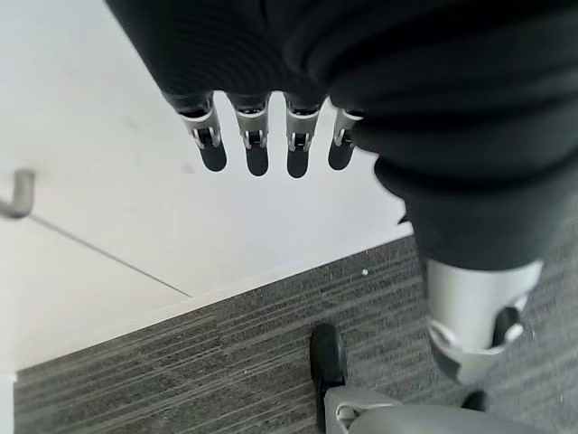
In terms of distance from the camera, does point (x=360, y=127) exceed point (x=88, y=387)? Answer in JSON.
=> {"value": false}
Distance to point (x=200, y=225) exceeds distance to point (x=532, y=263) by how much in inches? Answer in JSON.
=> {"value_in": 10}
From point (x=29, y=355), how far is point (x=260, y=315) in inches? Answer in JSON.
=> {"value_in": 17}
Distance of point (x=260, y=315) from the lens in inches? Answer in JSON.
=> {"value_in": 23}
Give an estimate of the distance between point (x=127, y=334) and point (x=360, y=127). I need it in inches. Answer in JSON.
=> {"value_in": 26}
Can you tell how far point (x=127, y=334) is from the camera in inches? Answer in JSON.
=> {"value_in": 23}
